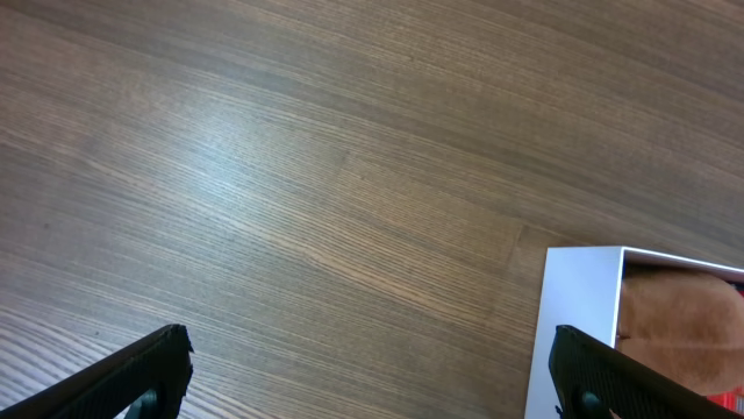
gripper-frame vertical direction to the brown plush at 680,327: down
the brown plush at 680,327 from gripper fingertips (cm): 25.6
